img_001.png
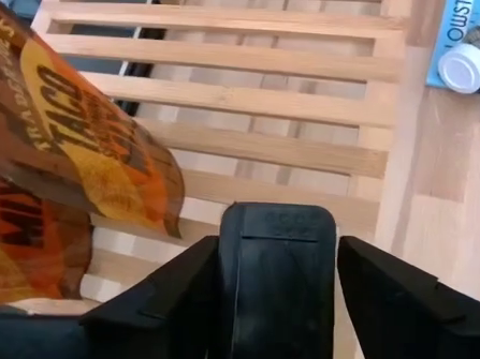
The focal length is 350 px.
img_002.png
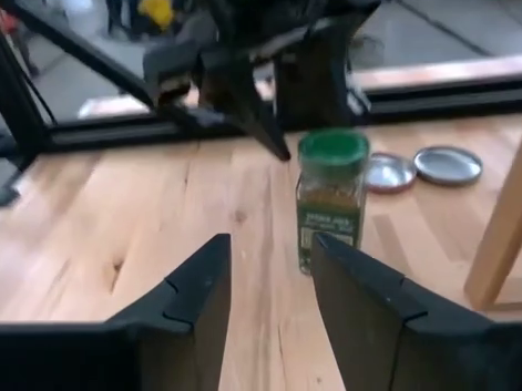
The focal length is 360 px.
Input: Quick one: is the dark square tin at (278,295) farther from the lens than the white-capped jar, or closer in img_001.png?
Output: closer
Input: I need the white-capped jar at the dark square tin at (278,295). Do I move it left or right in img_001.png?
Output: left
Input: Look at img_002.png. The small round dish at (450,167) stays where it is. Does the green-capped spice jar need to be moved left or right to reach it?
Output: right
